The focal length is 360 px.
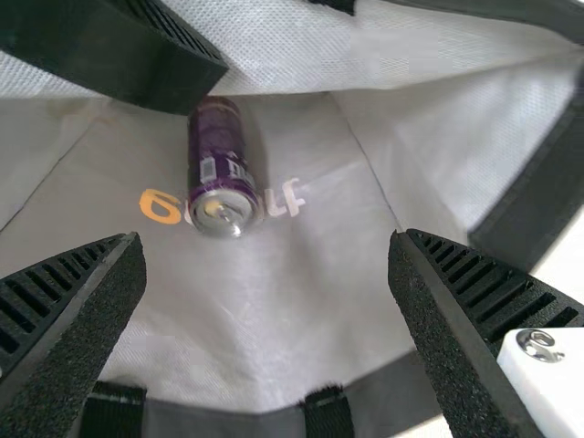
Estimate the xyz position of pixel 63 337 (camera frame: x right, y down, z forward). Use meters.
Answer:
(-0.045, 0.023, 0.070)

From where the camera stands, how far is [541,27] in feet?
0.321

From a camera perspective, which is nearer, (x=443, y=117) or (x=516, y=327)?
(x=516, y=327)

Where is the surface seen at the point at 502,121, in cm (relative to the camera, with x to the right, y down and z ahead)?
(7.4, -3.4, 12.5)

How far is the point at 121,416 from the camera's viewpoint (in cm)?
16.5

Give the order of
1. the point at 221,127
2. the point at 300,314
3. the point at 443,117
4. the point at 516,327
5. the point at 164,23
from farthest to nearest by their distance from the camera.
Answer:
the point at 221,127
the point at 300,314
the point at 443,117
the point at 164,23
the point at 516,327

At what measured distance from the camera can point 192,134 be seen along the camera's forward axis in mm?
351

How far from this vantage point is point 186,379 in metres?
0.192

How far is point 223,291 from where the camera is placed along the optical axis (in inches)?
10.53

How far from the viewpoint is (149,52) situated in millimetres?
93

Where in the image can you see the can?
[220,168]

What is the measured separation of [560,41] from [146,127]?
38.8 centimetres

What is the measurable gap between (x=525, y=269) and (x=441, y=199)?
2.13 inches

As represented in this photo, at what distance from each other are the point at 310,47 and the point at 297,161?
227 mm

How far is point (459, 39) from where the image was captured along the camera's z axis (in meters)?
0.114

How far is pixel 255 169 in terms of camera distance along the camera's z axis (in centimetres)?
35.4

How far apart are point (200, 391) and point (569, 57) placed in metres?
0.210

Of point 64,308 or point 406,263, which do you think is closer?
point 64,308
